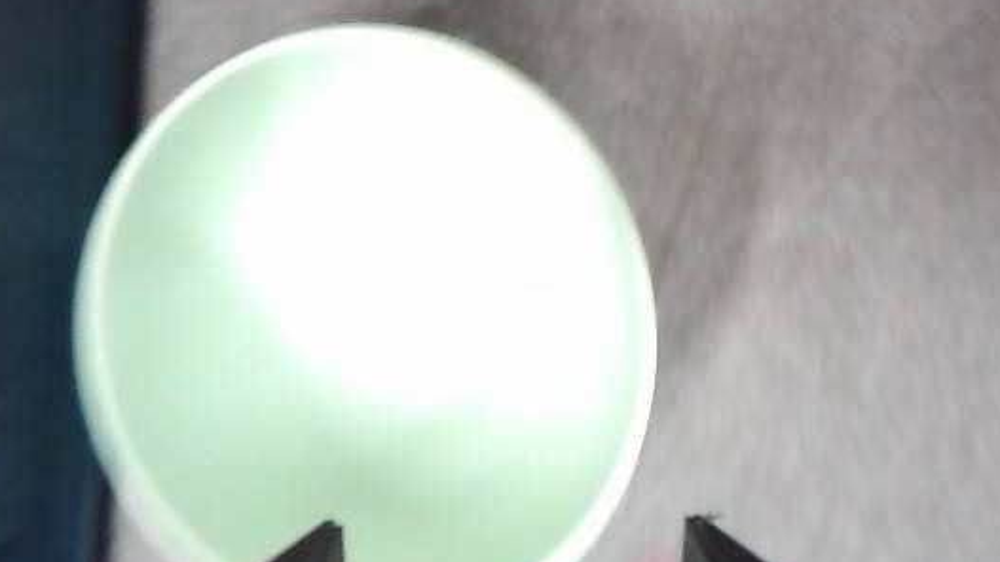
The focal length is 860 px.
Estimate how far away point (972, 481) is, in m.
0.224
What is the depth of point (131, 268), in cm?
21.9
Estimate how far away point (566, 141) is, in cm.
19.2
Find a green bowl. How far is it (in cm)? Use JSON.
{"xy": [365, 300], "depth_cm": 25.3}
